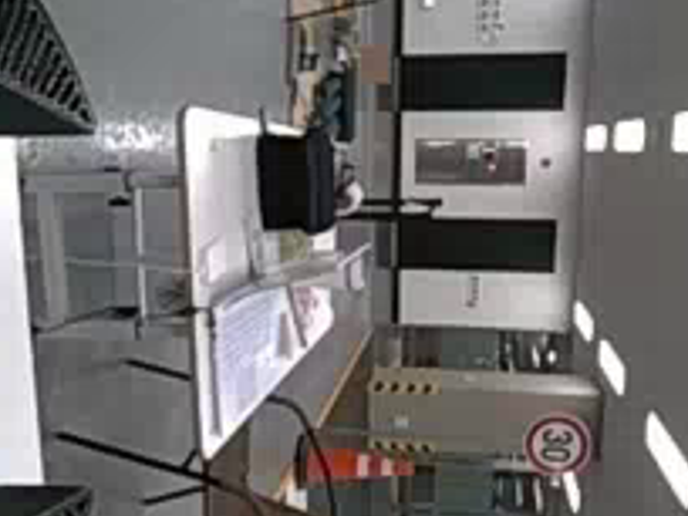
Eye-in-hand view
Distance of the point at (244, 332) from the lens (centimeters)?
141.0

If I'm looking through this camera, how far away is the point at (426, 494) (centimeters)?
1079.3

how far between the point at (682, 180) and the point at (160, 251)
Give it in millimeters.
4276

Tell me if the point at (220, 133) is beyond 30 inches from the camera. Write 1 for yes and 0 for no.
1

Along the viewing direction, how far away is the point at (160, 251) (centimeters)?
277.1

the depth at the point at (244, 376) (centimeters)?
141.6

